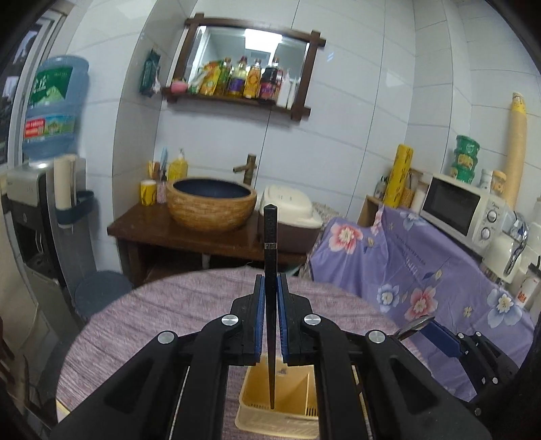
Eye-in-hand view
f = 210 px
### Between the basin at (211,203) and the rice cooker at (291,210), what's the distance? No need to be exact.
That's roughly 0.27 m.

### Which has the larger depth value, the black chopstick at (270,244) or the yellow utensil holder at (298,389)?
The yellow utensil holder lies farther out.

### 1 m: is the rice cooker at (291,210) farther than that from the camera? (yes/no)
no

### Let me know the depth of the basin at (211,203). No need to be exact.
Maybe 0.68 m.

